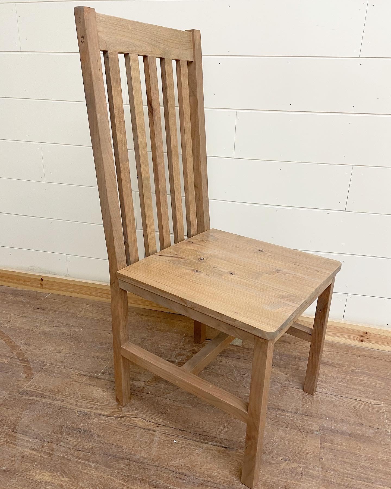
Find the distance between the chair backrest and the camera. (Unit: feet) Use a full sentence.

The scene depth at the chair backrest is 4.6 feet.

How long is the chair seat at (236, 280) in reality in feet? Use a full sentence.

The maximum extent of the chair seat at (236, 280) is roughly 1.6 feet.

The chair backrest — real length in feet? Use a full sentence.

The estimated length of the chair backrest is 1.9 feet.

